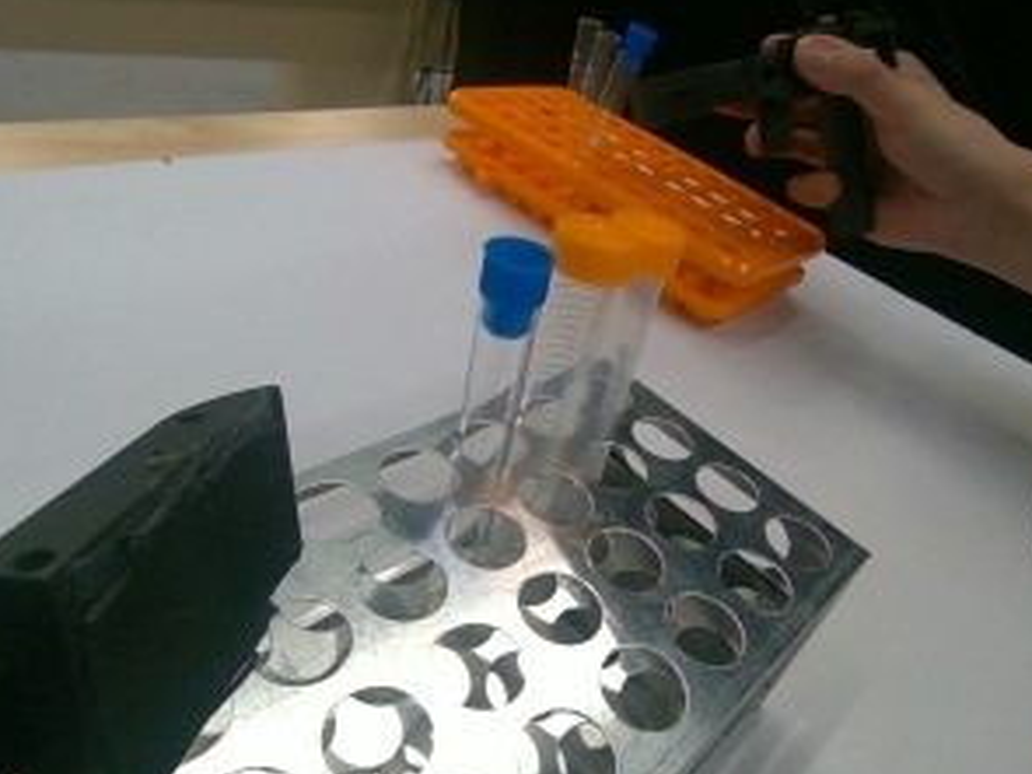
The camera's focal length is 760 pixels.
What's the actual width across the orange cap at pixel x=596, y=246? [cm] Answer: About 1.9 centimetres.
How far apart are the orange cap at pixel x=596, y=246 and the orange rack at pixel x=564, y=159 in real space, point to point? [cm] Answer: About 30.4 centimetres.
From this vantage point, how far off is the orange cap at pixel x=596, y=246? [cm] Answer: About 17.9 centimetres.
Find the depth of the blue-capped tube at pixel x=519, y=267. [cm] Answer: About 16.5 centimetres.
